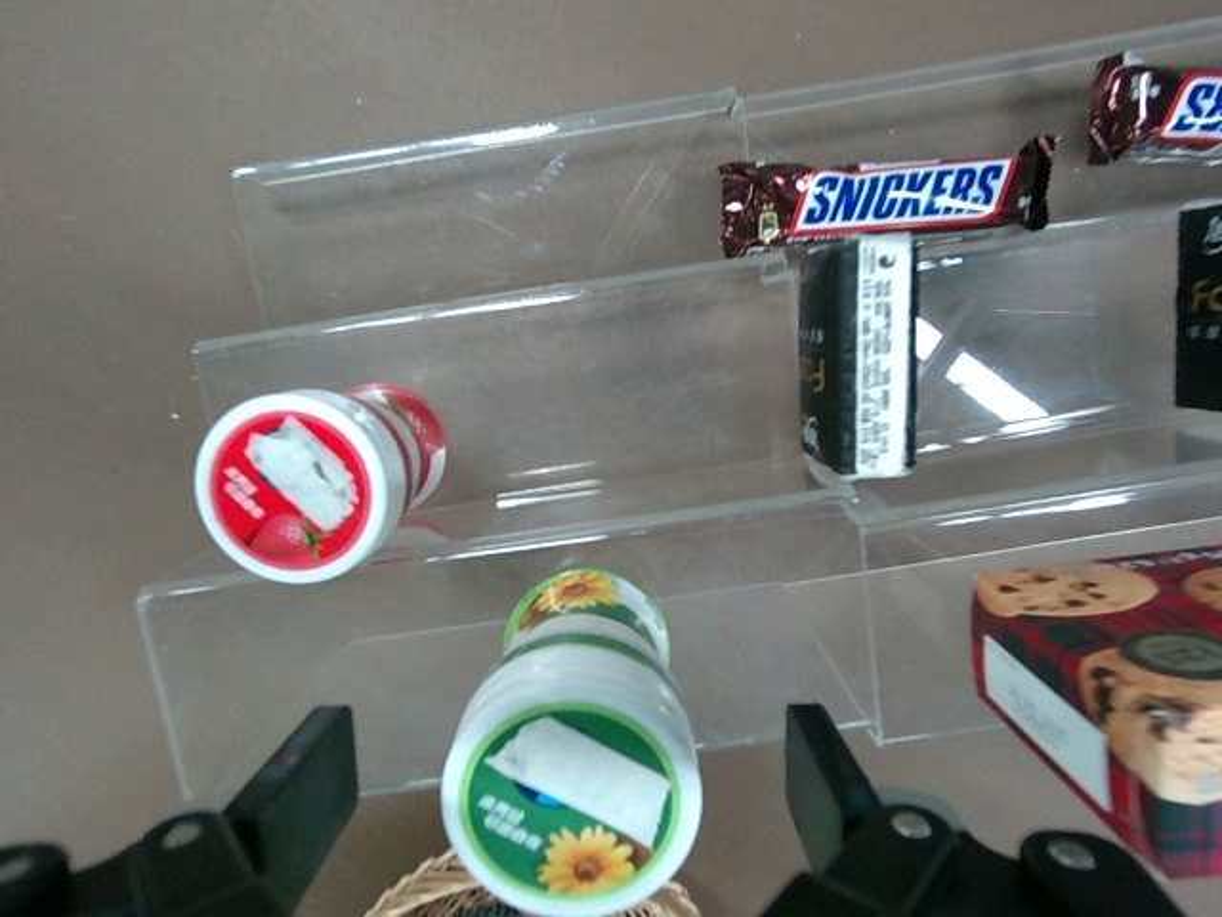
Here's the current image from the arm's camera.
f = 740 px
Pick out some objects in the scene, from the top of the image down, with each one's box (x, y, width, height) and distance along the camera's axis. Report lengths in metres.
Snickers bar: [1088, 53, 134, 111], 0.310 m
Snickers bar: [720, 136, 336, 122], 0.316 m
red plaid cookie box: [972, 544, 250, 333], 0.172 m
green lidded white bottle: [441, 569, 262, 348], 0.148 m

